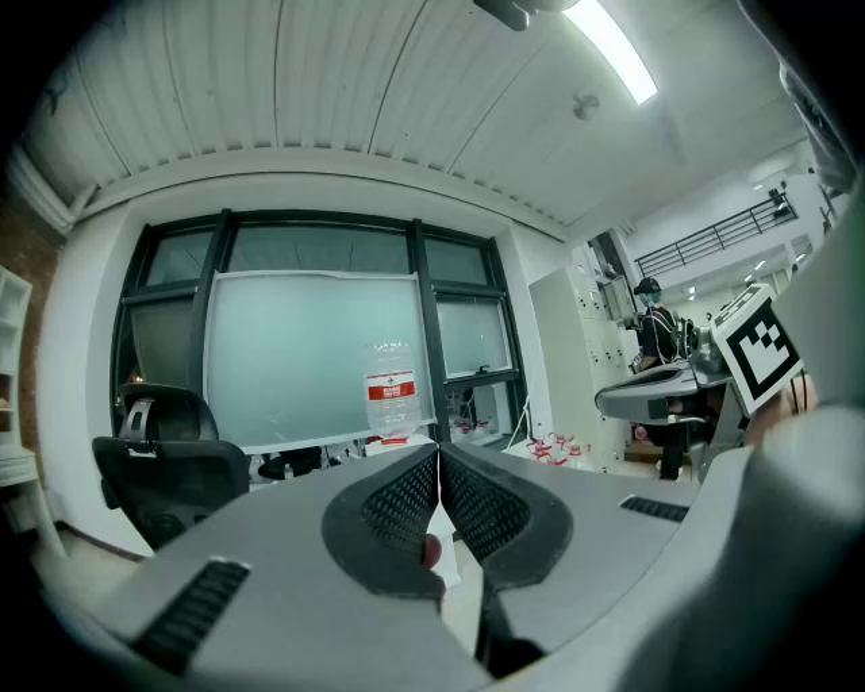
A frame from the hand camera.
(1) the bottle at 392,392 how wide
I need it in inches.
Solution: About 8.6 in
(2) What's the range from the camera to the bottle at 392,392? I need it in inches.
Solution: About 31.6 in
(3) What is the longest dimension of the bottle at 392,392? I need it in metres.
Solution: About 0.414 m
